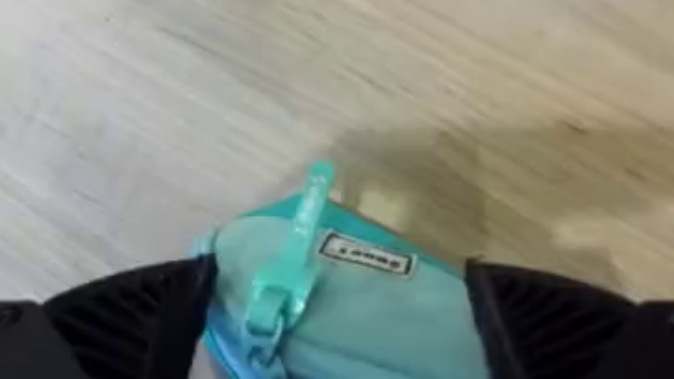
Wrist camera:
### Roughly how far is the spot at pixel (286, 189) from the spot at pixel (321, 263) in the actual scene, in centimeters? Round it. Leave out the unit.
7

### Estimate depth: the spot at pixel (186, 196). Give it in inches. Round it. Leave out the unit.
11

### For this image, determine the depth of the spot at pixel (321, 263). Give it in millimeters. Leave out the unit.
217

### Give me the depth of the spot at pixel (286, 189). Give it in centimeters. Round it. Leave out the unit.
28

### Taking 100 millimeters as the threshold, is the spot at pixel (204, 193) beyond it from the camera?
yep

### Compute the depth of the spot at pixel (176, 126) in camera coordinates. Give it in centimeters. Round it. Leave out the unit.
29

